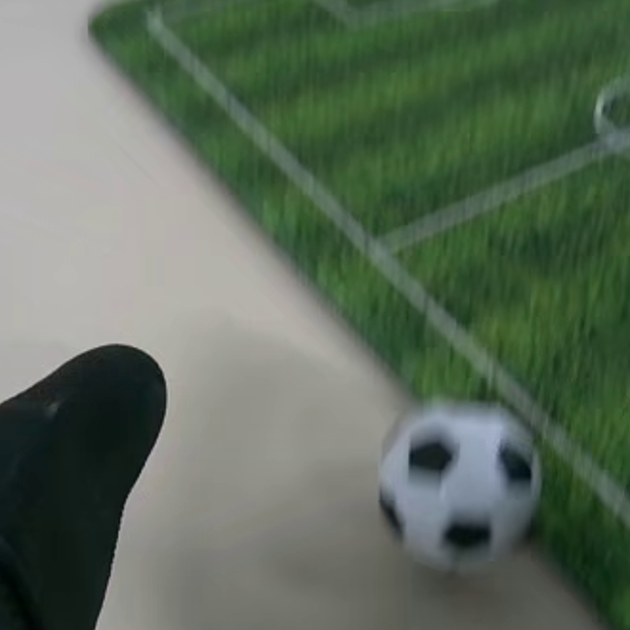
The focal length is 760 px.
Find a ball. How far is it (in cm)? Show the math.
Pixel: (461, 483)
Endpoints: (380, 484), (541, 484)
Size in the image = 541 - 380 = 161 px
Physical size ≈ 2.2 cm
Distance from the camera = focal length × physical size / size in the image = 760 × 2.2 / 161 = 10.4 cm
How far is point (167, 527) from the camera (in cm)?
10.5
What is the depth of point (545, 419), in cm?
11.8
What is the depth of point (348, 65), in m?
0.178
